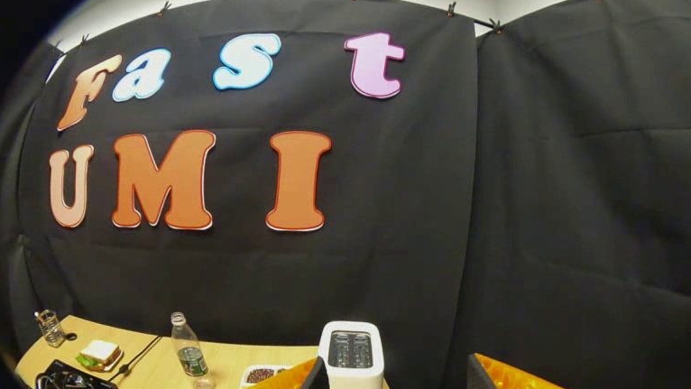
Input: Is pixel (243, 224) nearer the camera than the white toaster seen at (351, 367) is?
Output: No.
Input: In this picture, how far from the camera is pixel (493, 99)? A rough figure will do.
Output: Its depth is about 32 inches.
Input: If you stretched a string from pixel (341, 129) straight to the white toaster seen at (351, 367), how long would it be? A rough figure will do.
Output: Looks like 25 inches.
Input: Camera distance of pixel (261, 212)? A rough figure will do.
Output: It's roughly 29 inches from the lens.
